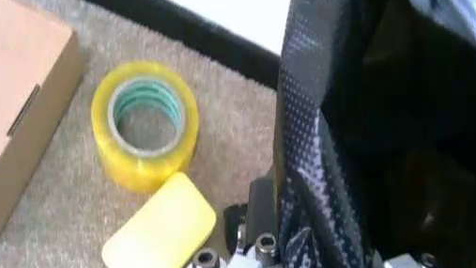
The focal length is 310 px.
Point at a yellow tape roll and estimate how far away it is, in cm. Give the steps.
Pixel: (136, 83)
Edges: (95, 138), (197, 113)
Span in the image = sqrt((197 - 95)^2 + (138 - 113)^2) = 105 px
Physical span: about 11.8 cm
Depth = focal length * physical span / span in the image = 310 * 11.8 / 105 = 34.8 cm
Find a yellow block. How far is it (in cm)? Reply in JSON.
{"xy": [157, 241], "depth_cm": 33.5}
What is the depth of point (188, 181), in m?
0.370
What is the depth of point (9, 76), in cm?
30.9
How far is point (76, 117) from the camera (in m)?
0.379
